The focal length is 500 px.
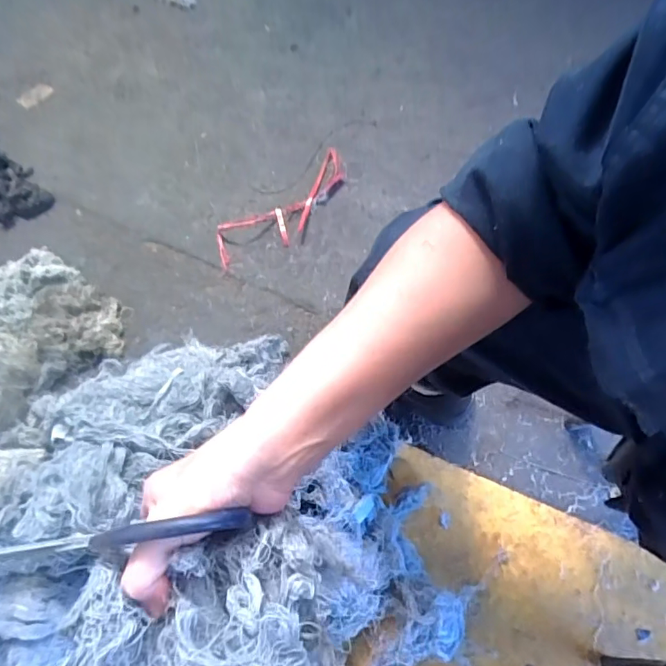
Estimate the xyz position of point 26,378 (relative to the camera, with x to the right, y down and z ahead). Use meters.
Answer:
(-0.508, 0.075, 0.822)

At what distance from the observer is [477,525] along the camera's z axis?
2.404ft

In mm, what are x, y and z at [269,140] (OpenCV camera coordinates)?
(-142, -432, 1113)

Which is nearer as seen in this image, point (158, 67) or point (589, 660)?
point (589, 660)

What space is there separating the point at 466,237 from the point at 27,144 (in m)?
1.206

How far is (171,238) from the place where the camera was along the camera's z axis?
0.980m

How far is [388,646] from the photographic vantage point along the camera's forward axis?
64.3 cm

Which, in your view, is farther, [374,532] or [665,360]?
[374,532]

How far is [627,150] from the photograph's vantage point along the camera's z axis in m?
0.214

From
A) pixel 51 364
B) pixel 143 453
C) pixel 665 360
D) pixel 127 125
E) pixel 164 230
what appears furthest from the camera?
pixel 127 125

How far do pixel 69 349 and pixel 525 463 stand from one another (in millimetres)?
772

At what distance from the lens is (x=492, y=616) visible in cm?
68.6

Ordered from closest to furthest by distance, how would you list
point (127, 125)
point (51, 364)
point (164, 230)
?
point (51, 364) → point (164, 230) → point (127, 125)

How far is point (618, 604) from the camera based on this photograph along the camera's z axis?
68.6 centimetres

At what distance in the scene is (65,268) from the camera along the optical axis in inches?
36.36

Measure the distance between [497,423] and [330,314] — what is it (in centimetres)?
33.1

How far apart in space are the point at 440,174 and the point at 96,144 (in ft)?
2.536

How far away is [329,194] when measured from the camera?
0.982 m

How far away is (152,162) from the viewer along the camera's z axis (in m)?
1.094

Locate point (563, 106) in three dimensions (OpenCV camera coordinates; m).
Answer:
(0.114, -0.113, 0.246)

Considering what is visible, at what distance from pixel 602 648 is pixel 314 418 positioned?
2.122 feet

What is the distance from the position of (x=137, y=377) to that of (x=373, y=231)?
1.609 ft

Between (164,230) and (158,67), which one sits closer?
(164,230)
